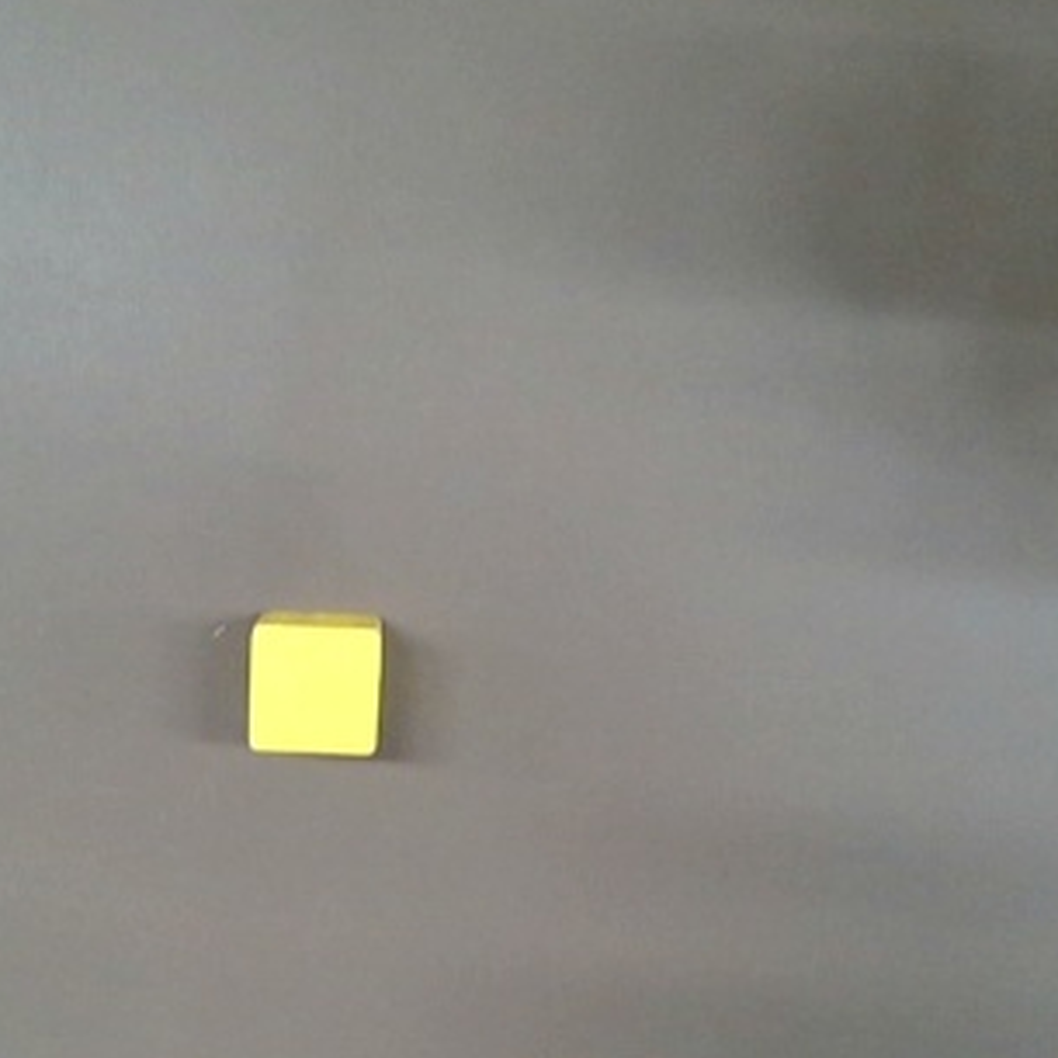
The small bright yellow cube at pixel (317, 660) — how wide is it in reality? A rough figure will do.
5 cm
